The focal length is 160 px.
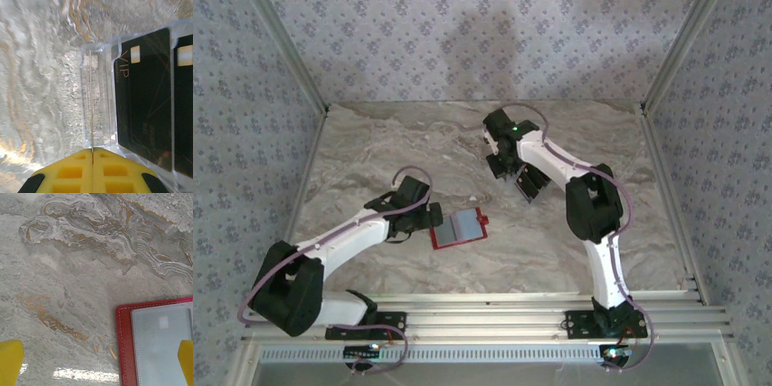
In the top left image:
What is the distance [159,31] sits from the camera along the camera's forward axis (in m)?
0.09

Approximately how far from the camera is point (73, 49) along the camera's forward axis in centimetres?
15.2

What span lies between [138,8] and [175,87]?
0.10 meters

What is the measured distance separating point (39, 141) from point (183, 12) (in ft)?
0.64

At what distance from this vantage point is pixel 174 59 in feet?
0.31

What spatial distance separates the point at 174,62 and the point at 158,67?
0.01 meters

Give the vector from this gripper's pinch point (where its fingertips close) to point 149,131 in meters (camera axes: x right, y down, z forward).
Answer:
(0.038, -0.012, 0.014)

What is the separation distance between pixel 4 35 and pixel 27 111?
7.6 centimetres

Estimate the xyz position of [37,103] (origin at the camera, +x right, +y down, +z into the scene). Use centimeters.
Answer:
(-5.9, 0.7, 15.5)

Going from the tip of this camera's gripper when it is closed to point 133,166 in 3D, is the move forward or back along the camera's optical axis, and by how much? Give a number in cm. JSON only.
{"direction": "back", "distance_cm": 2.3}

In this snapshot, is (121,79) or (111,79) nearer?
(121,79)

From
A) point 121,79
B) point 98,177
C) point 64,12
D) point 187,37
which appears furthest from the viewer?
point 64,12

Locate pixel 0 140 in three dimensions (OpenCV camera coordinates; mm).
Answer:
(-99, 45, 156)

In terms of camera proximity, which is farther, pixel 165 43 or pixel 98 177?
pixel 165 43

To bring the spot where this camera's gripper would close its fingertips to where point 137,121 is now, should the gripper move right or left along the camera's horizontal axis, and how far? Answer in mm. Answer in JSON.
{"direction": "right", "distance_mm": 32}

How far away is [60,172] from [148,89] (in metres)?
0.07

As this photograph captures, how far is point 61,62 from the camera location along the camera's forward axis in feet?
0.50

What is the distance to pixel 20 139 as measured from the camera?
0.16m

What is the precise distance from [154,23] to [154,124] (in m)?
0.11

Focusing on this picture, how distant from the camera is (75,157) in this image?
0.259ft

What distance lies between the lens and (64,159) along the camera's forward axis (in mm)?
76

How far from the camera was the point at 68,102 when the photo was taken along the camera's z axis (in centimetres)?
15.8

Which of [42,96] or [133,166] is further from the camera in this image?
[42,96]

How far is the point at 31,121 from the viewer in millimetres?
157

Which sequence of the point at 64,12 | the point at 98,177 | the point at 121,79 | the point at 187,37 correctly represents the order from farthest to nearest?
the point at 64,12
the point at 121,79
the point at 187,37
the point at 98,177

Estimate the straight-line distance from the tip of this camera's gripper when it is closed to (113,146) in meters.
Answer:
0.08

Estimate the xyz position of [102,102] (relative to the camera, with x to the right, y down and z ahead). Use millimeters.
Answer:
(6, 6, 160)
